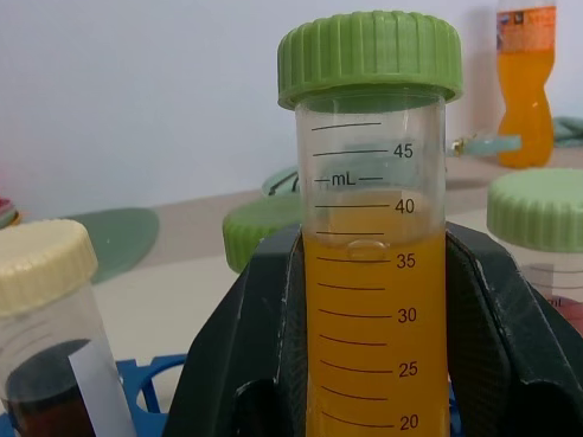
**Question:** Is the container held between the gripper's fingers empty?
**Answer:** No, it contains liquid.

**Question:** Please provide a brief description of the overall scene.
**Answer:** A dark gripper holds a clear, graduated tube with a green ridged cap and orange liquid inside. Other capped containers with dark or red contents stand on either side, and part of a blue rack is visible below. A bottle of orange liquid stands in the background near a pale wall.

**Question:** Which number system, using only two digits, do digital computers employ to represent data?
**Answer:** The binary system

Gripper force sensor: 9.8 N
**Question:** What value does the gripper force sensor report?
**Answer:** The gripper force sensor reports 9.8 N.

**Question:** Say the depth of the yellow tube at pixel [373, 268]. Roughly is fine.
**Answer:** approximately 3 inches

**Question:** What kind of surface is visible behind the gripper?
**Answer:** A light-coloured, flat surface resembling a tabletop is visible.

